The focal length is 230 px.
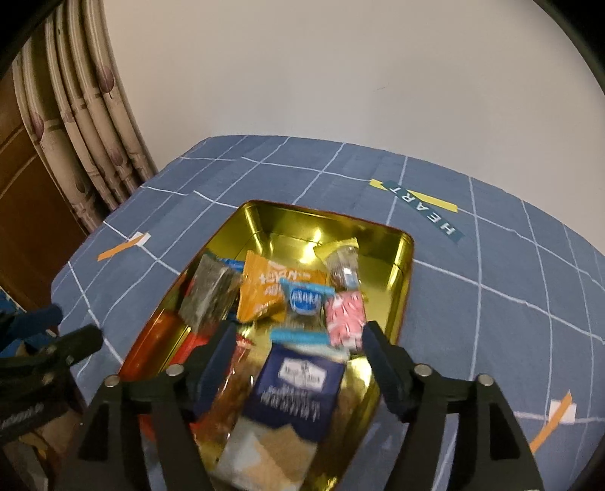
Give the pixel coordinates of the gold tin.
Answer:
(402, 264)

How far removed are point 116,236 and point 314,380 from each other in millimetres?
410

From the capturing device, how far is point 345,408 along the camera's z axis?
5.30 inches

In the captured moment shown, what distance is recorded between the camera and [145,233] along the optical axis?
0.311 metres

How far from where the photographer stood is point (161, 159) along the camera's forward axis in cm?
78.7

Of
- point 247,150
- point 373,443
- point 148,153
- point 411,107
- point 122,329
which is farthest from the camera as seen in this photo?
point 148,153

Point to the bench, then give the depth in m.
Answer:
[492,302], 0.175 m

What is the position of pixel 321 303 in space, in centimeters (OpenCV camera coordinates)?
(1.8, 3.3, 17.7)

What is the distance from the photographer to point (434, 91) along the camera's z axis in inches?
9.82

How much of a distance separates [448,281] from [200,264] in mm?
238

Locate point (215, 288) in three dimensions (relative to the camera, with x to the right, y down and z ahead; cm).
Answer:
(-6.4, 2.1, 17.3)

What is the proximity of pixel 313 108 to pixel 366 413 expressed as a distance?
0.478 m

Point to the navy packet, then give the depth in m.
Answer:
[299,393], 0.128 m

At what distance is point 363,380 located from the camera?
0.498 feet

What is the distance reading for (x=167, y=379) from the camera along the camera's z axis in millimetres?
65

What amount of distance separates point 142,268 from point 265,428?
0.814 feet

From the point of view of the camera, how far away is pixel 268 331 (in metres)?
0.193

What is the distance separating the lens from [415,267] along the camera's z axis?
21.7 centimetres

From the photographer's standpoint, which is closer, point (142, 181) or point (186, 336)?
point (186, 336)

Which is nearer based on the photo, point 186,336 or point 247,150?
point 186,336
